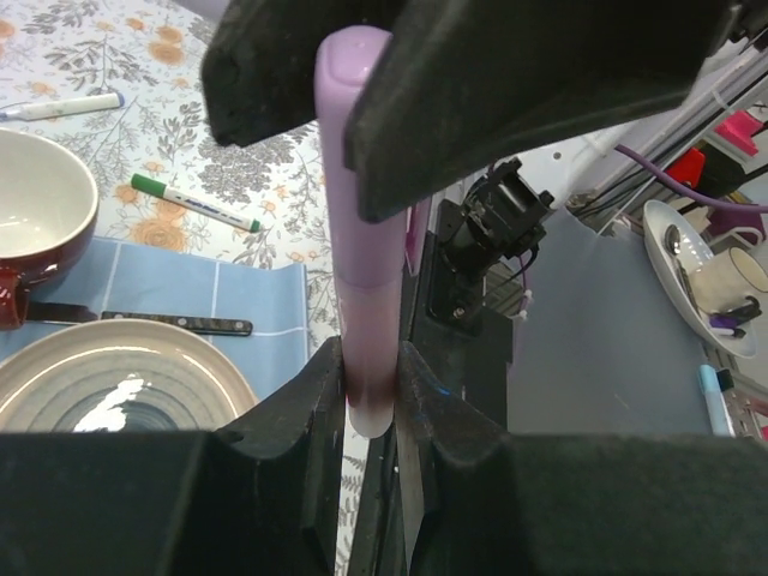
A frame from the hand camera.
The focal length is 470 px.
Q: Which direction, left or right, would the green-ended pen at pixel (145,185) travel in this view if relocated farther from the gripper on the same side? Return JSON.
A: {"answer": "left"}
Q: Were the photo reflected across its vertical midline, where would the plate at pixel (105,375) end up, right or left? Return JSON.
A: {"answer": "right"}
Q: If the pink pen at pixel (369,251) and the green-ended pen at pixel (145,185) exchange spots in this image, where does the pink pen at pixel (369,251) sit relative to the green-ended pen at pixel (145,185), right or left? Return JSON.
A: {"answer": "left"}
